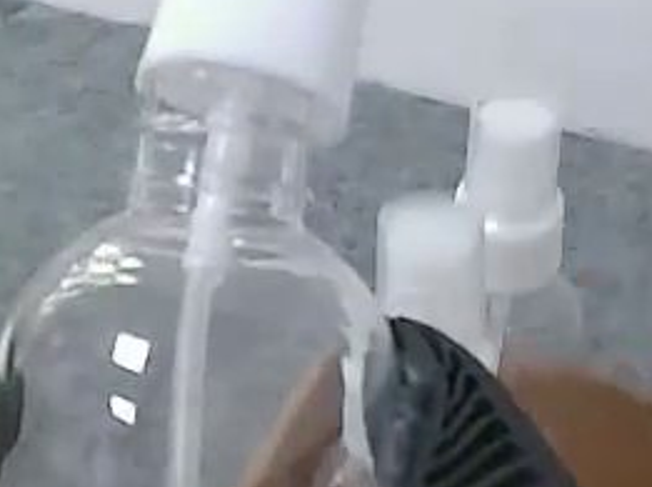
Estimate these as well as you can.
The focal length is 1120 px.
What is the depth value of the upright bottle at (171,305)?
Its depth is about 11.5 cm.
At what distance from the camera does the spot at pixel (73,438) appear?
About 11.5 cm.
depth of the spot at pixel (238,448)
11.6 cm.
